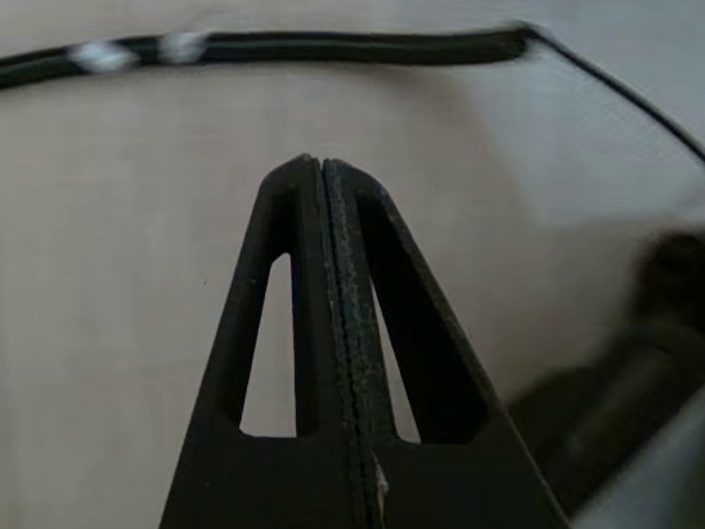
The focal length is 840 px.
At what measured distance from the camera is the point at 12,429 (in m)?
0.626

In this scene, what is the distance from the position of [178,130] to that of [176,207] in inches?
2.24

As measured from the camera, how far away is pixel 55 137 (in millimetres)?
580

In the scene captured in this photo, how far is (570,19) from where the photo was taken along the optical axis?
62.0 centimetres

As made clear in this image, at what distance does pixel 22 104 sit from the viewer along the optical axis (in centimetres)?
57.0

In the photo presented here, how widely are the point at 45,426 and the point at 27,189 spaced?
185 mm

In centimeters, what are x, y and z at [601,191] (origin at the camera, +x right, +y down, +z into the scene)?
(18.4, -5.6, 65.4)

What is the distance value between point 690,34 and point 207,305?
1.335 ft

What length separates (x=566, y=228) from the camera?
654mm

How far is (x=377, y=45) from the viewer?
1.897ft

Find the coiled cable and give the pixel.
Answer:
(146, 55)

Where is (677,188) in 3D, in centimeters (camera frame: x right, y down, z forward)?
(24.2, -5.8, 66.4)

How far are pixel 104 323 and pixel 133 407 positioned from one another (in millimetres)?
70

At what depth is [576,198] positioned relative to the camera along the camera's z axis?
65.2 cm

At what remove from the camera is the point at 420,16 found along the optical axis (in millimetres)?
601
